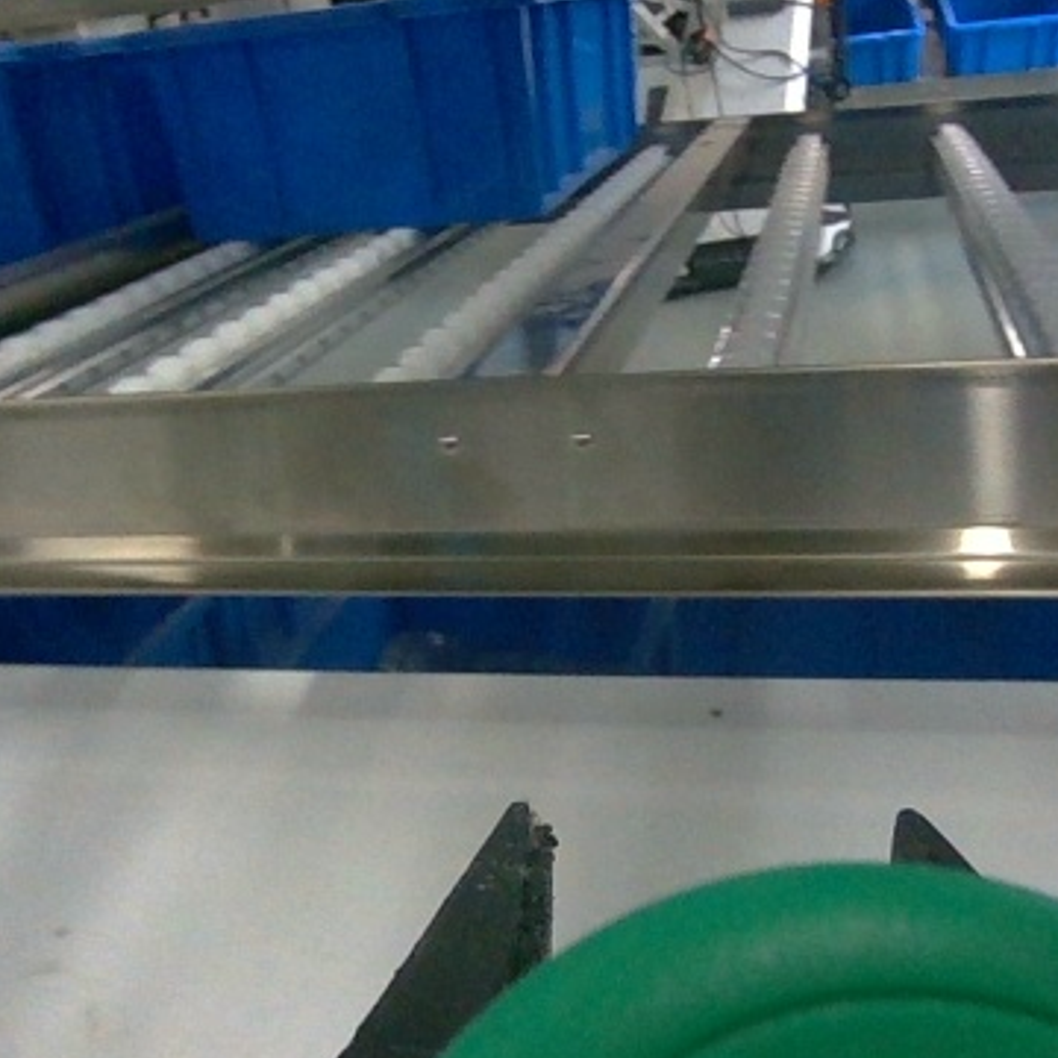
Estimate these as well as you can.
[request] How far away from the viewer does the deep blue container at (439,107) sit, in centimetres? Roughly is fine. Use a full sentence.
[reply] Seen from the camera, the deep blue container at (439,107) lies at a depth of 92 centimetres.
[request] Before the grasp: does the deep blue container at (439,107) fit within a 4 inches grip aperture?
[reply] no
